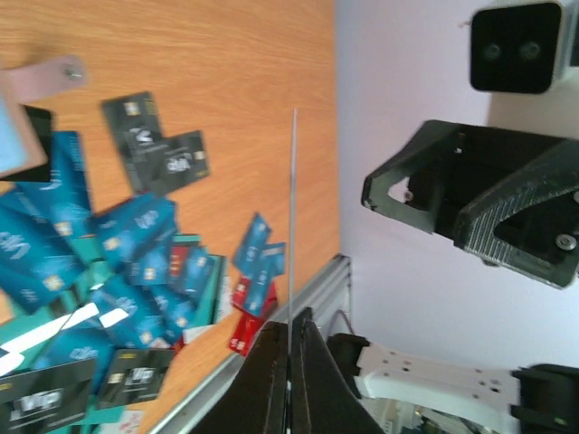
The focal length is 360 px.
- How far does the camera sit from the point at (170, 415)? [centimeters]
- 40 centimeters or so.
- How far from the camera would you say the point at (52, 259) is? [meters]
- The depth is 0.27 meters.
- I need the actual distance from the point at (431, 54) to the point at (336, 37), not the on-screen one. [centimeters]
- roughly 18 centimeters
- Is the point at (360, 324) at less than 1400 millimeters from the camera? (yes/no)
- yes
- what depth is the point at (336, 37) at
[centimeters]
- I'd say 68 centimeters.
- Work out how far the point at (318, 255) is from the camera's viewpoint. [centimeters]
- About 70 centimeters.
